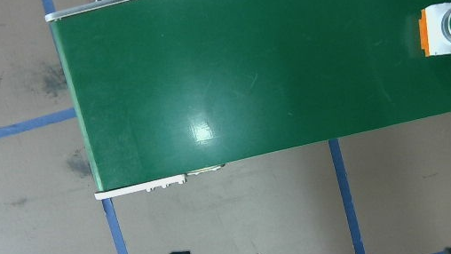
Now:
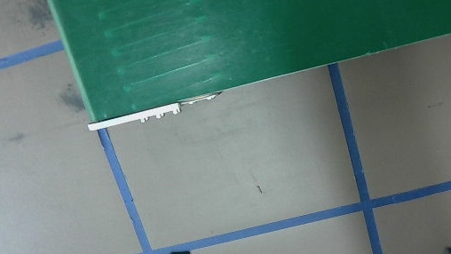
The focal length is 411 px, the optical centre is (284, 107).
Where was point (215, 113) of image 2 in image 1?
[217, 181]
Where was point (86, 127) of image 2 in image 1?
[92, 194]
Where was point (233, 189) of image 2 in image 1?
out of view
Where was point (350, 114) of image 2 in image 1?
[348, 183]
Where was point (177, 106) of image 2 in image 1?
[183, 177]
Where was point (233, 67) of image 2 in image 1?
[239, 142]
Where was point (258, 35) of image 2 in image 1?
[263, 112]
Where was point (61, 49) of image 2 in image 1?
[72, 117]
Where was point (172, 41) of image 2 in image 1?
[182, 116]
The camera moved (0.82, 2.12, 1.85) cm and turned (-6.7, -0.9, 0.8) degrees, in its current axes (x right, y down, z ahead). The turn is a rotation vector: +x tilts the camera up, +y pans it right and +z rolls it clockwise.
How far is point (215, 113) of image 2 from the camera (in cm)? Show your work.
Same point in image 1: (217, 181)
Lens distortion: small
With the camera's turn undone = (217, 181) rotated by (6.7, 0.9, -0.8) degrees = (225, 133)
Disparity in y = 133 − 113 = 20 px
Pixels from centre = 133 − 107 = 26 px
Depth = (focal length × move down − pixels from centre × move ahead) ÷ disparity = (411 × 2.12 − 26 × 1.85) ÷ 20 = (871.32 − 48.1) ÷ 20 = 823.22 ÷ 20 = 41.2 cm
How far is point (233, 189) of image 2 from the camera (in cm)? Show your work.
Same point in image 1: out of view, so can't triangulate
Depth by eye ≈ 42.8 cm
